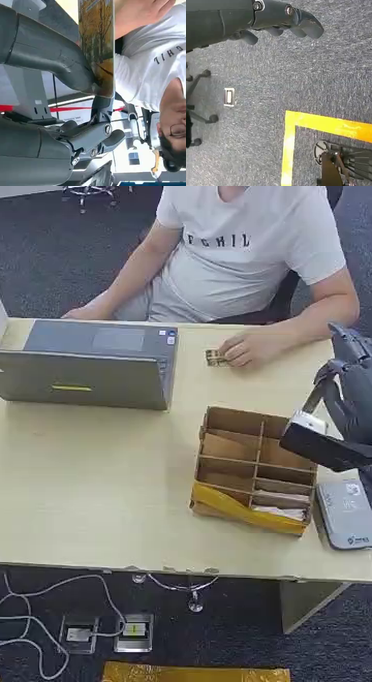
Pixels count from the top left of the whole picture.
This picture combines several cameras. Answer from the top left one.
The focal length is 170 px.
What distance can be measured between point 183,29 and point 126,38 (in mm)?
252

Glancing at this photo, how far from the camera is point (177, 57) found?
73.9 centimetres

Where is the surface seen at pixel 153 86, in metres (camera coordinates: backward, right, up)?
(-0.721, 0.261, 0.027)

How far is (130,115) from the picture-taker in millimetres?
1874

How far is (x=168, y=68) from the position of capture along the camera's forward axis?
2.390 feet

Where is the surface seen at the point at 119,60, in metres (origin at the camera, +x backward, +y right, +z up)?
(-0.702, 0.110, 0.135)

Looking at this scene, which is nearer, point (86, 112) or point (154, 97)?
point (154, 97)

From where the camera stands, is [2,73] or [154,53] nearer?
[154,53]

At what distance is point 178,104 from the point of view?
2.166 ft

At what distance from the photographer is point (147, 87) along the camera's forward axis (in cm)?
71.9

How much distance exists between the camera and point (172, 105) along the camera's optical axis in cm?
67.2

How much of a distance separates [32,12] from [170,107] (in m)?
1.239

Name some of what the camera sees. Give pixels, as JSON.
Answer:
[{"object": "card", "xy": [97, 42]}]

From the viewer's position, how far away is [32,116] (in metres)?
1.083

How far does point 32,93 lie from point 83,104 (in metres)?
4.400

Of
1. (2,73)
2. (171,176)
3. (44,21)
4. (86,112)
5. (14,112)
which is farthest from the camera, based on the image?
(86,112)

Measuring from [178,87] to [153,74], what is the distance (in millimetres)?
125

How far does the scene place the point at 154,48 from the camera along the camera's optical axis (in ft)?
2.364
